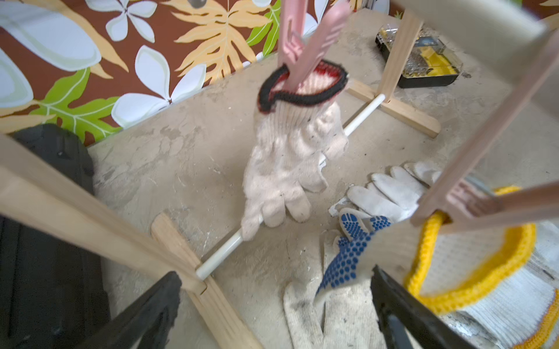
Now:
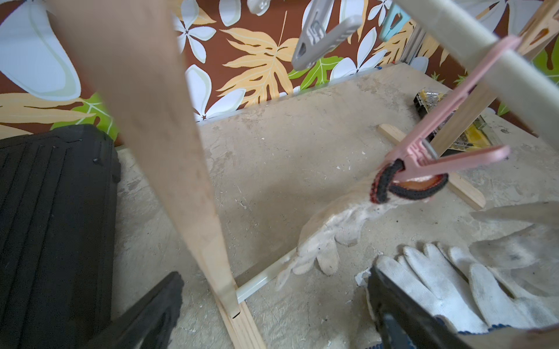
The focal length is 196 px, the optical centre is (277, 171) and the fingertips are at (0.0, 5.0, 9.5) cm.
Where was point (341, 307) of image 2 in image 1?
[318, 237]
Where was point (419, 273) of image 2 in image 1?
[387, 193]
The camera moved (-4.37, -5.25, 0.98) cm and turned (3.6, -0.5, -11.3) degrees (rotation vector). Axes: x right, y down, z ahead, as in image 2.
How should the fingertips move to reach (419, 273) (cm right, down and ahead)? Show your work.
In image 1: (387, 193)
Lens distortion: small, but non-square pixels can throw off triangulation
Depth: about 26.3 cm
Right of the camera: about 19.1 cm
Down from the camera: about 12.9 cm
From the fingertips = (right, down, depth) - fingertips = (19.1, 12.9, 26.3) - (0.0, 5.0, 9.5) = (19.1, 7.9, 16.8) cm
Is that point where the fingertips would close? no
